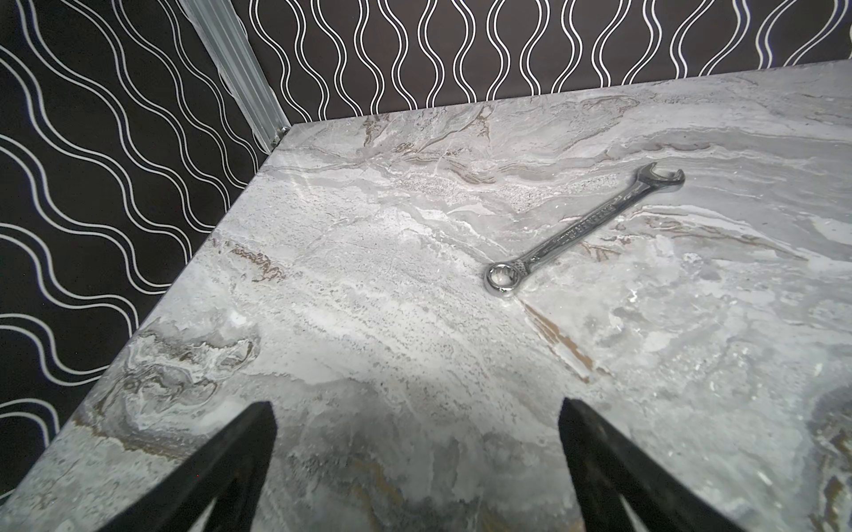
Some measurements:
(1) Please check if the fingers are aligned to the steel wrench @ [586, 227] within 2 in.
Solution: No
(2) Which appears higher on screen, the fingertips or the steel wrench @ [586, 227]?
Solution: The steel wrench @ [586, 227]
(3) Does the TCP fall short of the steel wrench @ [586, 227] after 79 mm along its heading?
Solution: Yes
